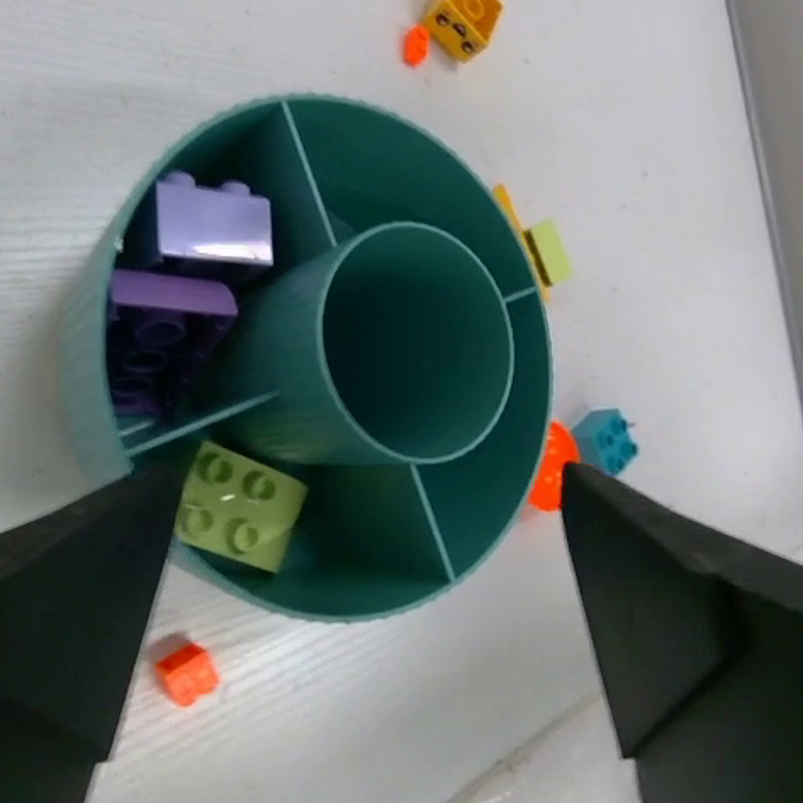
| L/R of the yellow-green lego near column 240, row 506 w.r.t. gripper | Left. |
